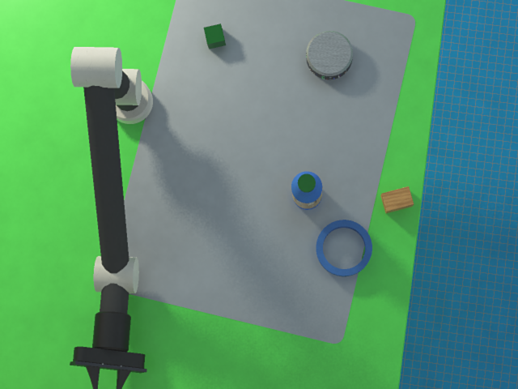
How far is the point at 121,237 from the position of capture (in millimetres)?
1816

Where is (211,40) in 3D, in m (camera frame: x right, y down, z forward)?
(-0.086, -0.281, 1.951)

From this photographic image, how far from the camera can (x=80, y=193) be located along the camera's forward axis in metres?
1.959

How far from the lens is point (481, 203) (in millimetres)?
2602

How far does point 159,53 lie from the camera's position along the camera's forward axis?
1.987 metres

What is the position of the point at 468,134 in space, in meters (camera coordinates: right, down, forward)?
(0.514, -0.146, 2.627)

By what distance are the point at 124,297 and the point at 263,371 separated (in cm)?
28.0

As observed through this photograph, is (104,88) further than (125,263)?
No

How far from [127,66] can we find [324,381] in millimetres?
680

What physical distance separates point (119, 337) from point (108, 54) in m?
0.492

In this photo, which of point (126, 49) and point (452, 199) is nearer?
point (126, 49)

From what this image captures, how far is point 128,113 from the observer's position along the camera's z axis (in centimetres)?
193.8

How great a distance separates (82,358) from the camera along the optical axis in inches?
70.67

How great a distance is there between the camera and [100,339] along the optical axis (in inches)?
71.56

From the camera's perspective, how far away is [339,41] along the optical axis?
1.936 metres

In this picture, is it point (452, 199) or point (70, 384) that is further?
point (452, 199)

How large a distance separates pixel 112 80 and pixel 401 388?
1243 millimetres
